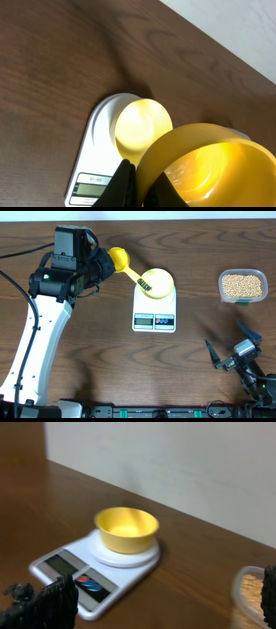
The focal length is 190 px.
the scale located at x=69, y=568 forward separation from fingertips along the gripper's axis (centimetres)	18.2
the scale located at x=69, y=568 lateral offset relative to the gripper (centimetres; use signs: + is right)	-16.3
